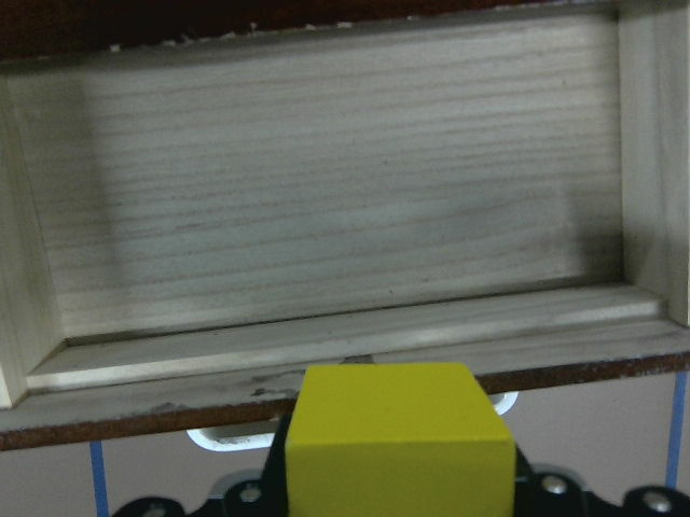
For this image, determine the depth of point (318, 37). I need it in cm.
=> 24.3 centimeters
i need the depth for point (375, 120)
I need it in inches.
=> 9.8 inches
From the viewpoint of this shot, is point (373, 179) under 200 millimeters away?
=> No
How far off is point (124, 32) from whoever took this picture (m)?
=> 0.160 meters
